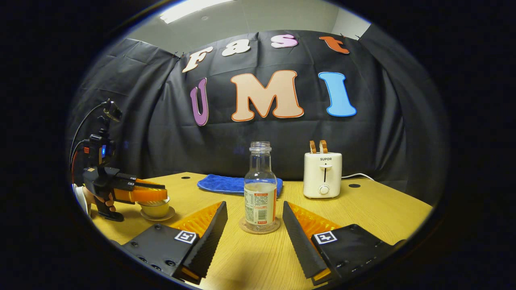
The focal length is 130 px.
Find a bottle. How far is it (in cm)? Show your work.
Location: (260, 187)
Endpoints: (244, 186), (276, 186)
Span in the image = 276 - 244 = 32 px
Actual span ~ 5.5 cm
Distance = focal length * actual span / span in the image = 130 * 5.5 / 32 = 22.3 cm
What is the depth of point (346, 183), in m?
0.469
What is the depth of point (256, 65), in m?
0.641
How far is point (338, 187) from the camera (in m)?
0.336
